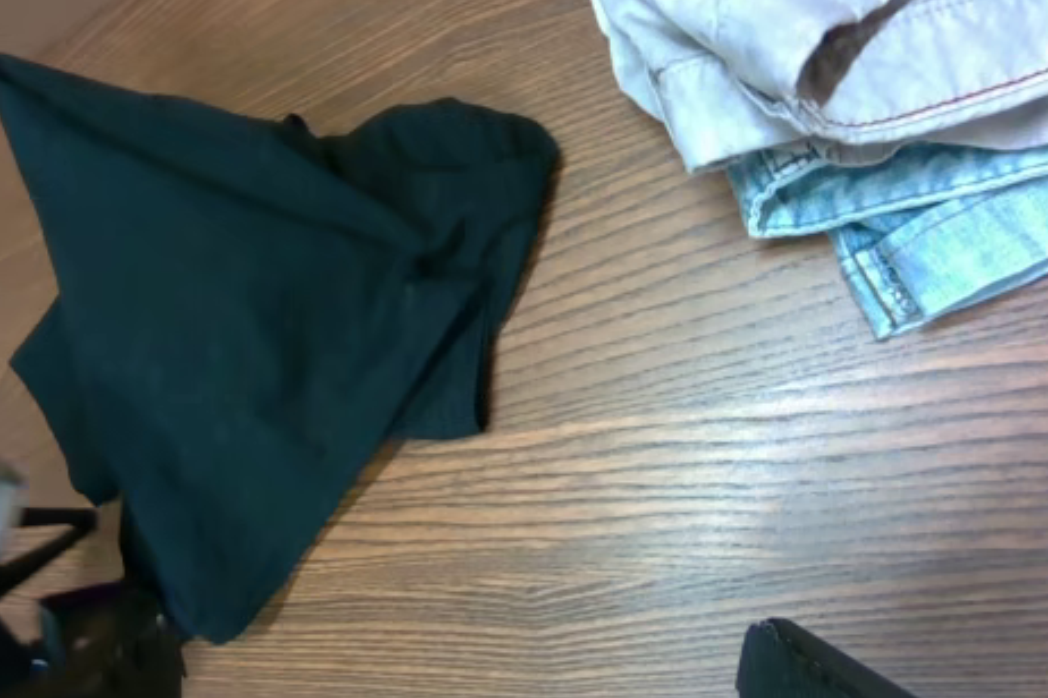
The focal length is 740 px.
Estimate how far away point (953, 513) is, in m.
0.270
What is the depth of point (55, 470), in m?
0.530
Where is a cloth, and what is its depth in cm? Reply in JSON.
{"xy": [1001, 64], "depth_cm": 21.5}
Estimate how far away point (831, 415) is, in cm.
29.2
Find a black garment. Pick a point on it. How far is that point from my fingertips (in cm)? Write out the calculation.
Where the fingertips would meet: pixel (457, 656), depth ~ 9.5 cm
Black garment: pixel (291, 264), depth ~ 40.2 cm
Ahead = object depth - fingertip depth = 40.2 - 9.5 = 30.7 cm
Right of the fingertips ~ -9.1 cm
Down from the fingertips ~ -10.2 cm
Distance = sqrt(ahead**2 + right**2 + down**2) = sqrt(30.7**2 + (-9.1)**2 + (-10.2)**2) = 33.6 cm
